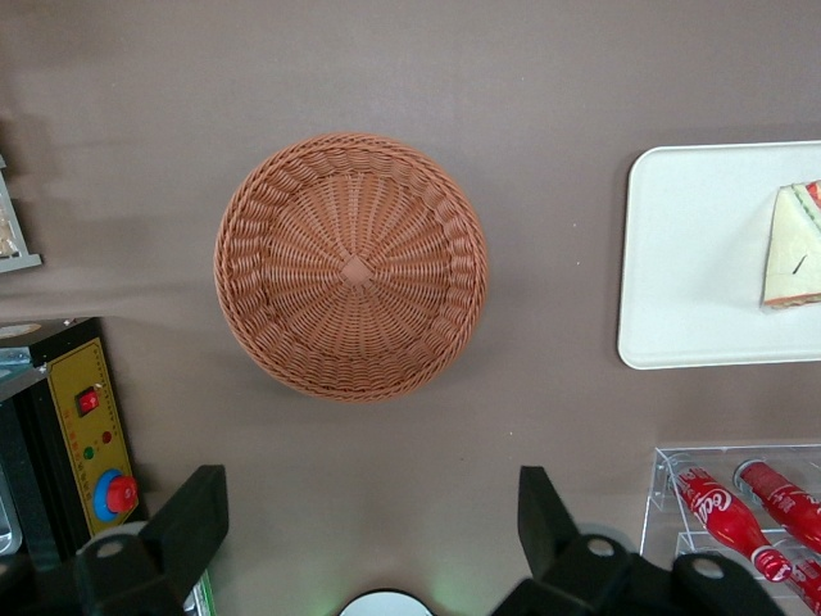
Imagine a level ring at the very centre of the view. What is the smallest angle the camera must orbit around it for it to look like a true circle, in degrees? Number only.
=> 14
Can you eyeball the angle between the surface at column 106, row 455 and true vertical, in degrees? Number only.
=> 0
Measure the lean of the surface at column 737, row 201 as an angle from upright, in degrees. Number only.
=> 90
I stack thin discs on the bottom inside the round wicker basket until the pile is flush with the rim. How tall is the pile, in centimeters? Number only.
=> 5.0
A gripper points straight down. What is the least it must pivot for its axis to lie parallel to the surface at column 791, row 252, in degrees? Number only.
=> 16
